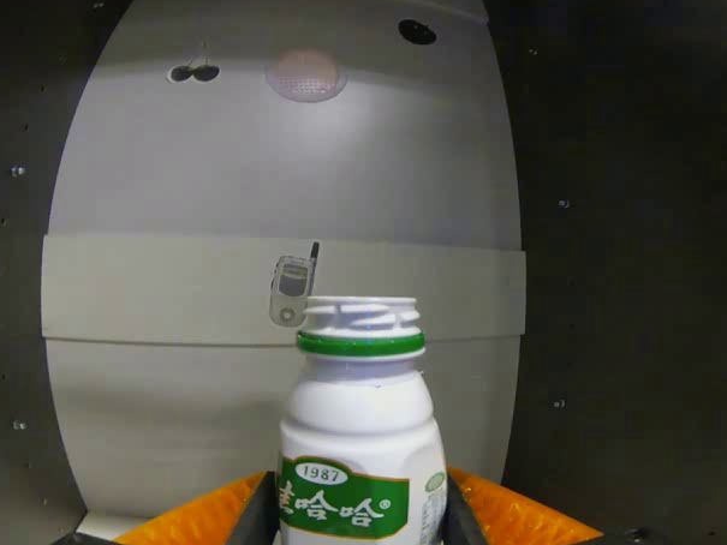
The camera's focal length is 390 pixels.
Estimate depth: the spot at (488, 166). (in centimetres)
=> 29.9 centimetres
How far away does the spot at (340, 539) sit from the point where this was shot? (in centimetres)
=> 9.0 centimetres
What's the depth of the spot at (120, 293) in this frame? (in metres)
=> 0.213 metres
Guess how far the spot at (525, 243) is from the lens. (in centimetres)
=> 29.9 centimetres
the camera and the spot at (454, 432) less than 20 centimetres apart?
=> no
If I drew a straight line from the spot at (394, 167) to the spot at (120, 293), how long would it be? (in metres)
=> 0.216 metres
